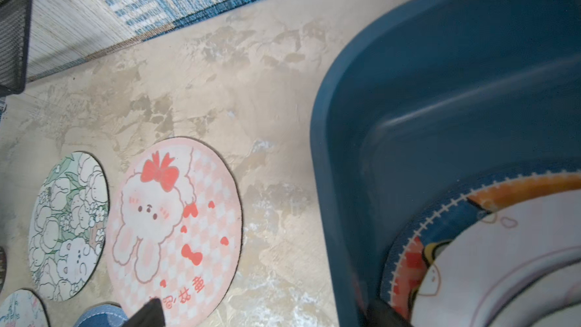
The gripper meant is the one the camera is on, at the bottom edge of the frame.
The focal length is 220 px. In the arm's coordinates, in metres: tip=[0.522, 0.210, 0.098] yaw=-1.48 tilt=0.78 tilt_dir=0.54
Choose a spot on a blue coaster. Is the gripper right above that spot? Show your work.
Blue coaster: pixel (104, 318)
Spot straight below the gripper: (308, 285)
Offset right in the image ≈ -0.225 m
Offset up in the image ≈ -0.048 m
Image right, in the arm's axes = (cos(yaw), sin(yaw)) = (cos(-1.48), sin(-1.48)) = (0.091, -0.996)
Image up, in the arm's axes = (-sin(yaw), cos(yaw)) = (0.996, 0.091)
Move = offset right × image right + offset up × image up = -0.225 × (0.091, -0.996) + (-0.048) × (0.996, 0.091) = (-0.068, 0.220) m
New position = tip + move = (0.522, 0.210) + (-0.068, 0.220) = (0.454, 0.430) m
Distance to move = √((-0.068)² + 0.220²) = 0.230 m
Lined up (within 0.02 m)? 0.230 ≥ 0.02, so no
